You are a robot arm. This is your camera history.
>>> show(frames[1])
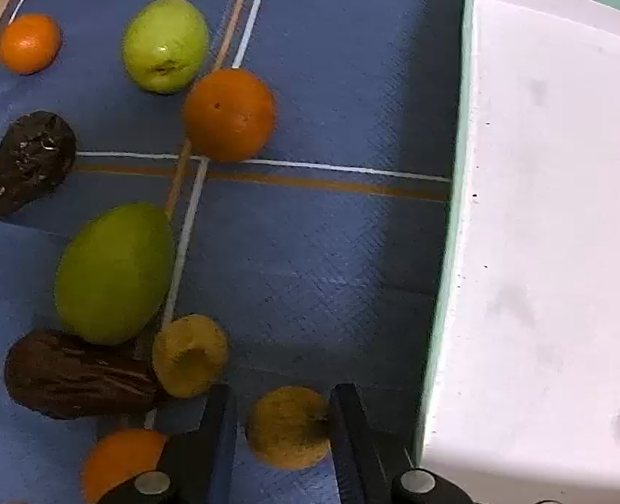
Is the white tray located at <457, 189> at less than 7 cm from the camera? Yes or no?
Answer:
no
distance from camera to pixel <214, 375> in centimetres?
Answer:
13.5 cm
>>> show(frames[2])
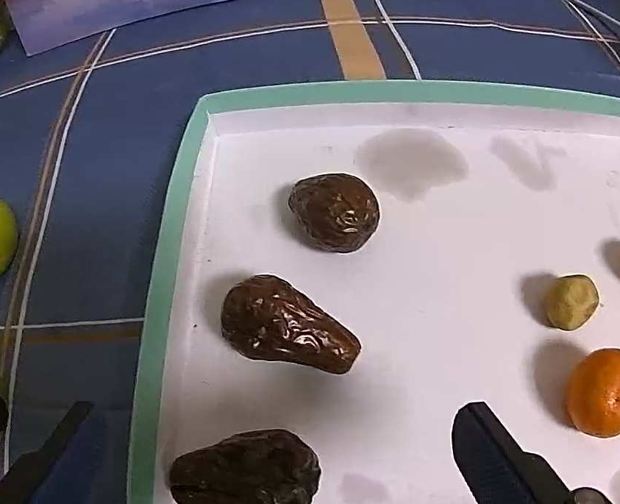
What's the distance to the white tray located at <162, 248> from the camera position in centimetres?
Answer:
18.9 cm
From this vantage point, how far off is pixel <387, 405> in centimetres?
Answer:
17.3 cm
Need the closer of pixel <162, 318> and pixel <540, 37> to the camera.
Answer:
pixel <162, 318>
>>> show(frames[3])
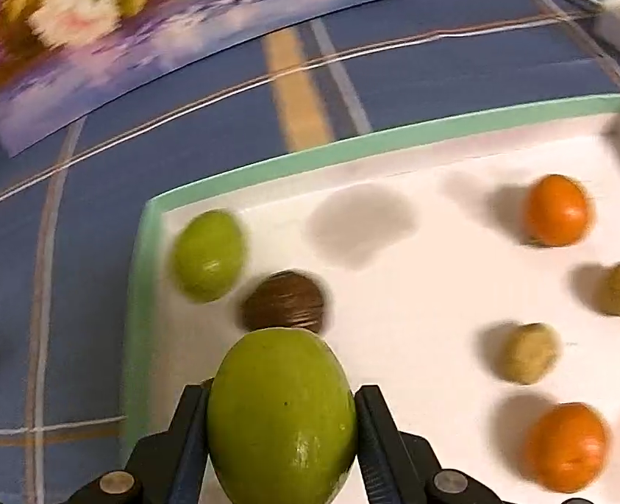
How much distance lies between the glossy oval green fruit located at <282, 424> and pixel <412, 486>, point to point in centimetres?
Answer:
3.2 cm
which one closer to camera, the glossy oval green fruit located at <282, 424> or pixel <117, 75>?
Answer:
the glossy oval green fruit located at <282, 424>
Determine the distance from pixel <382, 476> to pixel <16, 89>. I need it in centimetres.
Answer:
44.5 cm
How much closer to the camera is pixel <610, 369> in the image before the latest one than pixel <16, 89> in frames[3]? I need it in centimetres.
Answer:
20.3 cm
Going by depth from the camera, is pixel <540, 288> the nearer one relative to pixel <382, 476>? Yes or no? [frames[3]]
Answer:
no
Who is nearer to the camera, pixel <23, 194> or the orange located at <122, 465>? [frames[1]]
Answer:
the orange located at <122, 465>
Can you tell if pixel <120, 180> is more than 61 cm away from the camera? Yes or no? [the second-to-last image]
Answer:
no
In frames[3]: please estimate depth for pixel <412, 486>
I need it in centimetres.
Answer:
7.6 cm
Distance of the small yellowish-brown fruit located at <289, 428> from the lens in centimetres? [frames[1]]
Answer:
11.9 cm
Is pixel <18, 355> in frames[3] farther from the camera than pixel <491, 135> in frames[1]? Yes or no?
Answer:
yes
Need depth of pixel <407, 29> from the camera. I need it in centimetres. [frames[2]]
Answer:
30.1 cm
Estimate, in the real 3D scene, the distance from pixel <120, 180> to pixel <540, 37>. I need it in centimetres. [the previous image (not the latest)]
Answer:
33.0 cm
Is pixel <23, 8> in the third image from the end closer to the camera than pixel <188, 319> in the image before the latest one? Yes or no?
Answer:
no
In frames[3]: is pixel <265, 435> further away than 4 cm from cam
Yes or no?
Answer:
yes
